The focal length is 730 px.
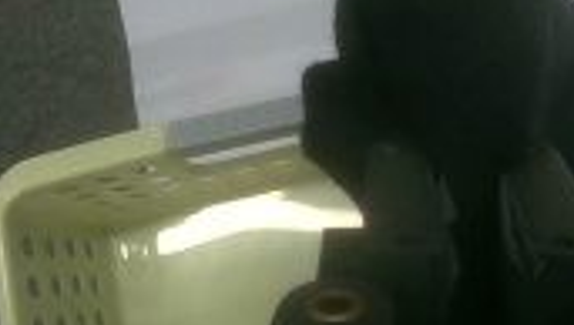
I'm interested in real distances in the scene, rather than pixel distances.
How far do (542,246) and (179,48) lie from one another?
0.296 meters

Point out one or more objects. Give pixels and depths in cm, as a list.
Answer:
- pale perforated basket [78,286]: 31.1 cm

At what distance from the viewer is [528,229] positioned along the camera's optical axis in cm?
8.2

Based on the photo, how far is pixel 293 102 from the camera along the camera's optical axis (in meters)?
0.265

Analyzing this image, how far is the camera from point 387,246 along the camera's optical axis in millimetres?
82

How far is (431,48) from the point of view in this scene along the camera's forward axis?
4.28 inches

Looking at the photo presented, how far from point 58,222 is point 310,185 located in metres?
0.106

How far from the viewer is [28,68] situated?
3.775 ft

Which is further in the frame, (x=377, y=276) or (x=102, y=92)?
(x=102, y=92)

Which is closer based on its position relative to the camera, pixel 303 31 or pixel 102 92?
pixel 303 31

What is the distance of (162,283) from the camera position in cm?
33.9

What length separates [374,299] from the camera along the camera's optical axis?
0.073m

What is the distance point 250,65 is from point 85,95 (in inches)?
32.76

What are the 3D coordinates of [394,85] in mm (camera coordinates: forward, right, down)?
(113, 17, -12)

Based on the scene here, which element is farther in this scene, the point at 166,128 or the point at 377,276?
the point at 166,128

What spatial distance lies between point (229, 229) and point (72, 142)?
0.841m

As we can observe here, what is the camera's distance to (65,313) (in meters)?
0.293

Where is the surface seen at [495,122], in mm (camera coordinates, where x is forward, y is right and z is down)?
(105, 31, -6)
